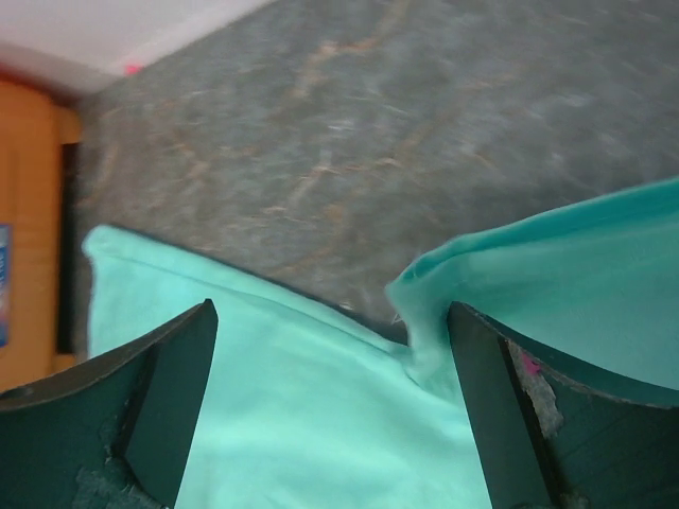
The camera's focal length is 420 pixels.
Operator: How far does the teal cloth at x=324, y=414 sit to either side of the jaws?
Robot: 0.5 centimeters to the left
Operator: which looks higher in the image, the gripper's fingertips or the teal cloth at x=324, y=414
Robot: the gripper's fingertips
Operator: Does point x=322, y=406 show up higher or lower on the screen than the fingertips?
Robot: lower
